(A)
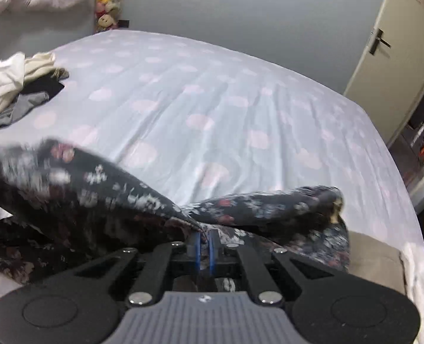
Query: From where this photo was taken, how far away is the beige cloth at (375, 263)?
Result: 25.5 centimeters.
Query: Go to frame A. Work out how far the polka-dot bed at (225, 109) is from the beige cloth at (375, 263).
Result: 50.8 centimeters.
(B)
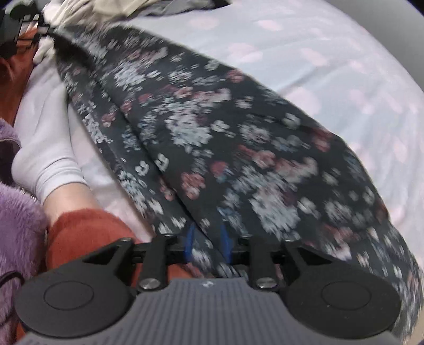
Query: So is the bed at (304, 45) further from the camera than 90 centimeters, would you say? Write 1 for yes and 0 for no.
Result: 0
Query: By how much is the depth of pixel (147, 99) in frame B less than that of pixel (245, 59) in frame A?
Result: 75.3 centimeters.
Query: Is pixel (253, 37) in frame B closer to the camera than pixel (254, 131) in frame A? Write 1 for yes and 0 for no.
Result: 1
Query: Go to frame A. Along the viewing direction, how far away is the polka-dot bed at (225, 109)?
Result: 60.0 centimeters.
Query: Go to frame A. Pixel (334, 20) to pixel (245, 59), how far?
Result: 97.8 centimeters.
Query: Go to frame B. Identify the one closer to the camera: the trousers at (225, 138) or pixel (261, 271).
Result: Pixel (261, 271).
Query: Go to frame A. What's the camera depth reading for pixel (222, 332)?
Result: 4.3 centimeters.
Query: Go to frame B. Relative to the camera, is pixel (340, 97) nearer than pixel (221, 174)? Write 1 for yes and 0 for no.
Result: 0
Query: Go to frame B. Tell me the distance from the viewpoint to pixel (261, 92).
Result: 28.0 centimeters.
